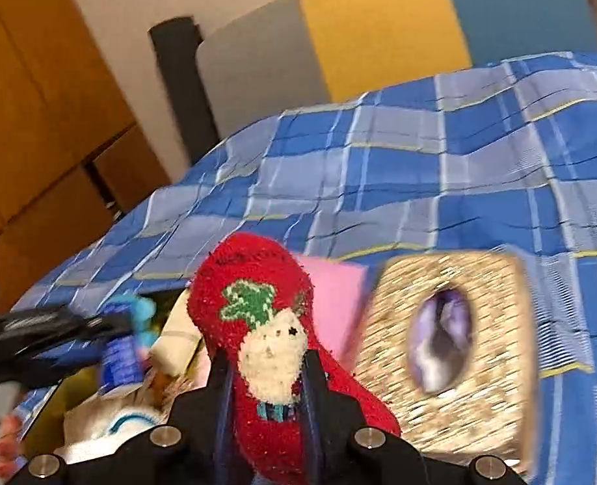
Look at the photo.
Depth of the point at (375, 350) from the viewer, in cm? 23.1 centimeters
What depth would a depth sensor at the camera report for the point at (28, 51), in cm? 104.7 centimeters
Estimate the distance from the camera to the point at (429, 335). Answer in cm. 22.7 centimeters
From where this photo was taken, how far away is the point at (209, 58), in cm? 111.5 centimeters
